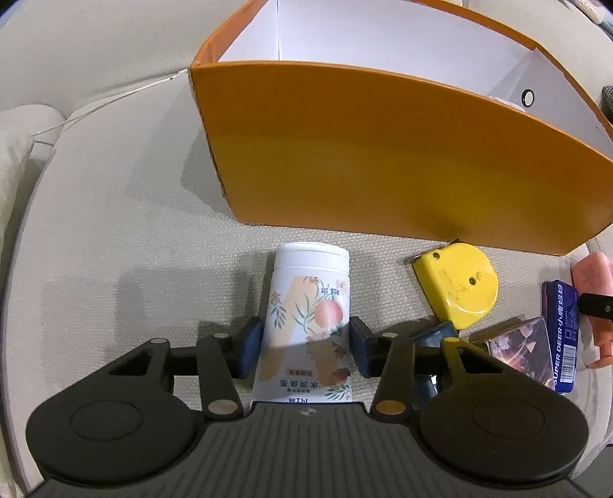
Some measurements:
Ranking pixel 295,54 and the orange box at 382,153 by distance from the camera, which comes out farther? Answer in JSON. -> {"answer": "pixel 295,54"}
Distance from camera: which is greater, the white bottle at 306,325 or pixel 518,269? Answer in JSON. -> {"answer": "pixel 518,269"}
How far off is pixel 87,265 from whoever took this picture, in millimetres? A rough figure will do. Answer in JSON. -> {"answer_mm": 181}
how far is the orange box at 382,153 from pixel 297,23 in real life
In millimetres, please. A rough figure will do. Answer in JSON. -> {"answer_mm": 217}
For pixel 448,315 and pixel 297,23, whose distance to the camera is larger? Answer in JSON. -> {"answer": "pixel 297,23"}
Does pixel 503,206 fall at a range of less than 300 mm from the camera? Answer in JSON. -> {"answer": true}
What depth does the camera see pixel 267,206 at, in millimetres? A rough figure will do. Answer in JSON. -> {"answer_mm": 167}
